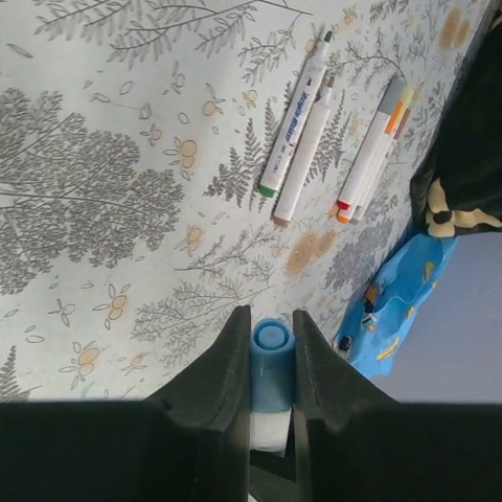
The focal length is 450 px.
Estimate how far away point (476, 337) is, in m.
0.764
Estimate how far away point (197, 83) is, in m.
0.227
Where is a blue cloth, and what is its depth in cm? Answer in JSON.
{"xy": [377, 326], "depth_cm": 61.1}
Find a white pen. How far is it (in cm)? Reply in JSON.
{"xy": [312, 131], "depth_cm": 31.2}
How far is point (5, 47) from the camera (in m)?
0.153
